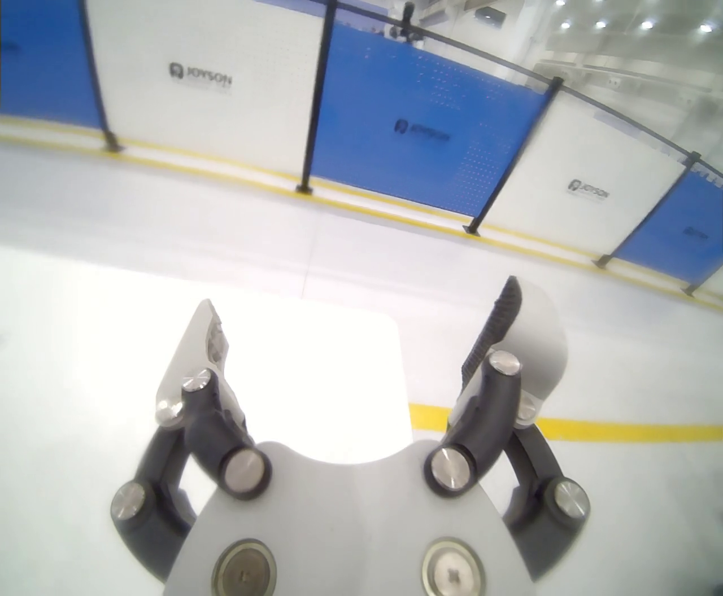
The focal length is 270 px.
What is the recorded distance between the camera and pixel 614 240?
7.944 ft

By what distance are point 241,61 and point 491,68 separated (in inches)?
61.38

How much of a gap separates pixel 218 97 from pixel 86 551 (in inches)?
87.57

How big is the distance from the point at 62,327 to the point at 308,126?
1887 mm

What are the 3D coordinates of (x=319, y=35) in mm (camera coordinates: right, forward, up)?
(-211, 1519, 1454)

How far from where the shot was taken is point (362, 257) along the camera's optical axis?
5.497ft

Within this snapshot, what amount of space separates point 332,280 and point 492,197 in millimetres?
1562

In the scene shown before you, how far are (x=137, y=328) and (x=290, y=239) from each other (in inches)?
51.38

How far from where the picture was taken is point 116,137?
1.90 metres

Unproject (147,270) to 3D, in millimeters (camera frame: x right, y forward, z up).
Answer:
(-975, 1244, 67)

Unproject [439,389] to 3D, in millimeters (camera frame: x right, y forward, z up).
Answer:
(361, 1158, -454)

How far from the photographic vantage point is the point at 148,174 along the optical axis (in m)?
1.76

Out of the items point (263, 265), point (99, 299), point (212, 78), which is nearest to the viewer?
point (99, 299)

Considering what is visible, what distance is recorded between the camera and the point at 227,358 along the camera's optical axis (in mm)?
382

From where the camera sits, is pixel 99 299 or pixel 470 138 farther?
pixel 470 138

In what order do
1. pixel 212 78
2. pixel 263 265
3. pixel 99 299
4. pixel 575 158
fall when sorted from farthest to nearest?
pixel 575 158 → pixel 212 78 → pixel 263 265 → pixel 99 299

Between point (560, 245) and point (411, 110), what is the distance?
188.3cm

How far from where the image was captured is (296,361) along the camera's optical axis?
16.01 inches

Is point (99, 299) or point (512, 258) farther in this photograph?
point (512, 258)

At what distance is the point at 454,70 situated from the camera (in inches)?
63.77

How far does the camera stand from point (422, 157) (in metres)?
1.97

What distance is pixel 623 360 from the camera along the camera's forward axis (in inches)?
62.12

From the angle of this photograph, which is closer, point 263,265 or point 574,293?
point 263,265
